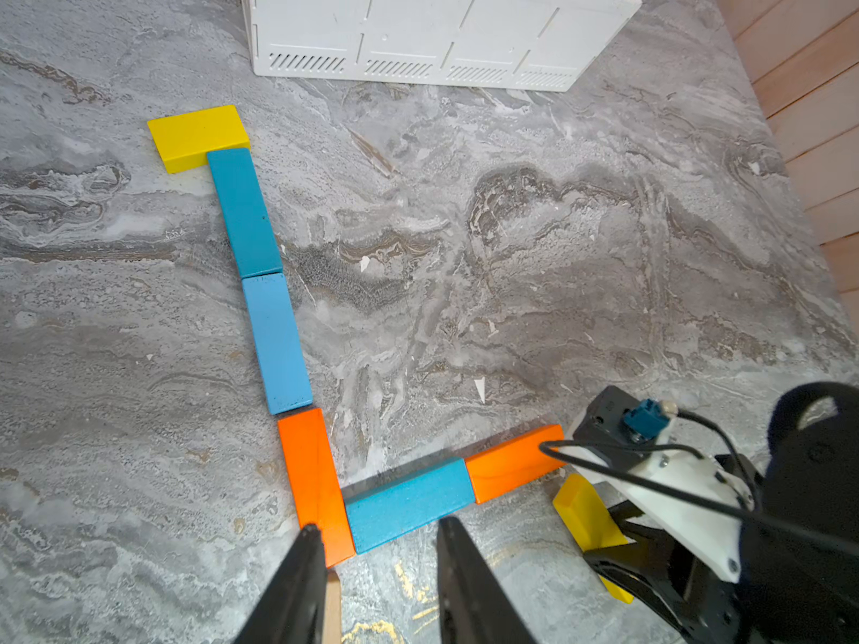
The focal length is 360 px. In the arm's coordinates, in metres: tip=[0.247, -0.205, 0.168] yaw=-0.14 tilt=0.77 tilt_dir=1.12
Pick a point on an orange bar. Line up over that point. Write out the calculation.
Orange bar: pixel (302, 427)
Where the gripper would land: (317, 474)
Error right in the picture ≈ -0.011 m
Error up in the picture ≈ 0.027 m
Picture right, in the arm's axes = (cos(yaw), sin(yaw)) = (cos(-0.14), sin(-0.14)) = (0.990, -0.140)
Picture up, in the arm's axes = (-sin(yaw), cos(yaw)) = (0.140, 0.990)
Move = error right · picture right + error up · picture up = -0.011 · (0.990, -0.140) + 0.027 · (0.140, 0.990) = (-0.007, 0.028) m
Target = tip + move = (0.247, -0.205) + (-0.007, 0.028) = (0.240, -0.177) m
Distance to move = √((-0.007)² + 0.028²) = 0.029 m
Already lined up (within 0.02 m)? 0.029 ≥ 0.02, so no
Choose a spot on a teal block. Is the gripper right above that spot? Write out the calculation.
Teal block: pixel (248, 226)
Where the gripper would land: (317, 474)
Error right in the picture ≈ -0.054 m
Error up in the picture ≈ 0.151 m
Picture right, in the arm's axes = (cos(yaw), sin(yaw)) = (cos(-0.14), sin(-0.14)) = (0.990, -0.140)
Picture up, in the arm's axes = (-sin(yaw), cos(yaw)) = (0.140, 0.990)
Move = error right · picture right + error up · picture up = -0.054 · (0.990, -0.140) + 0.151 · (0.140, 0.990) = (-0.032, 0.157) m
Target = tip + move = (0.247, -0.205) + (-0.032, 0.157) = (0.215, -0.048) m
Distance to move = √((-0.032)² + 0.157²) = 0.160 m
Lined up (within 0.02 m)? 0.160 ≥ 0.02, so no
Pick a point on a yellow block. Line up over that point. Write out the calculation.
Yellow block: pixel (191, 135)
Where the gripper would land: (317, 474)
Error right in the picture ≈ -0.095 m
Error up in the picture ≈ 0.209 m
Picture right, in the arm's axes = (cos(yaw), sin(yaw)) = (cos(-0.14), sin(-0.14)) = (0.990, -0.140)
Picture up, in the arm's axes = (-sin(yaw), cos(yaw)) = (0.140, 0.990)
Move = error right · picture right + error up · picture up = -0.095 · (0.990, -0.140) + 0.209 · (0.140, 0.990) = (-0.065, 0.220) m
Target = tip + move = (0.247, -0.205) + (-0.065, 0.220) = (0.182, 0.015) m
Distance to move = √((-0.065)² + 0.220²) = 0.229 m
Already lined up (within 0.02 m)? 0.229 ≥ 0.02, so no
